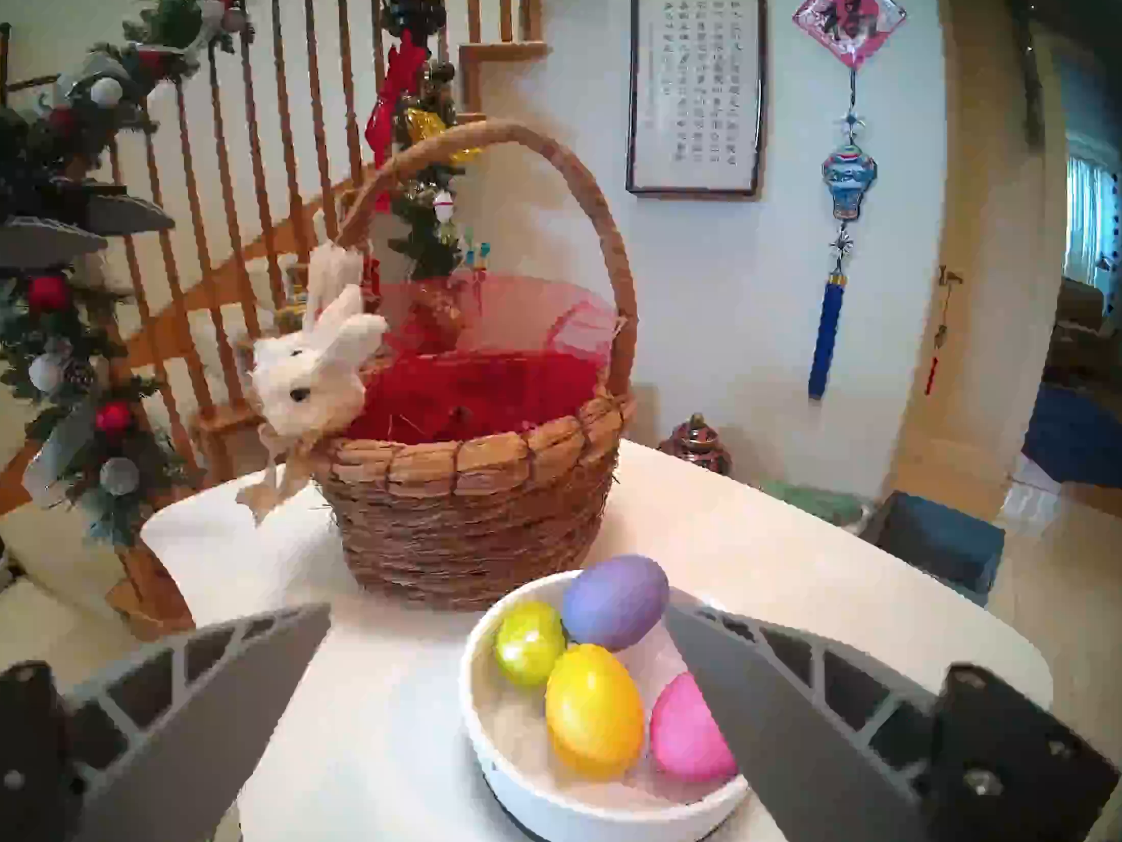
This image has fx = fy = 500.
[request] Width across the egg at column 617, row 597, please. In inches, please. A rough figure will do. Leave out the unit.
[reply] 2
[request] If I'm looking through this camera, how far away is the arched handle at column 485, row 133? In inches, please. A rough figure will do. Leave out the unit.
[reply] 11
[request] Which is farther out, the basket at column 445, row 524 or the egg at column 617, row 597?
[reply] basket
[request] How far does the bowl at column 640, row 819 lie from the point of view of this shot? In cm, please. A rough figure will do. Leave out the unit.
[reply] 15
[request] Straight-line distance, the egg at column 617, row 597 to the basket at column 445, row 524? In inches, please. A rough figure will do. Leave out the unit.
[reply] 4
